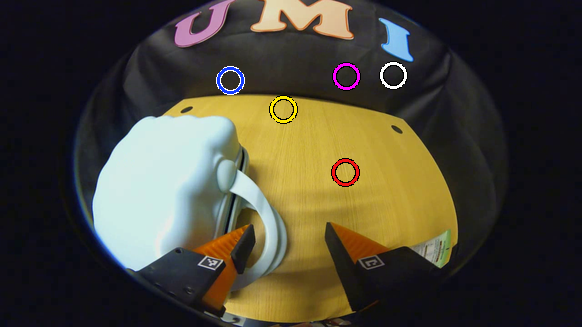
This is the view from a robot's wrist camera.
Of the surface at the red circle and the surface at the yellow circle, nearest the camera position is the surface at the red circle.
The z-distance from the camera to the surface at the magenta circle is 16.3 inches.
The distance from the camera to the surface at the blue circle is 17.2 inches.
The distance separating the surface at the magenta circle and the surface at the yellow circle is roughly 11.5 inches.
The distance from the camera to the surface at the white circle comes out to 14.1 inches.
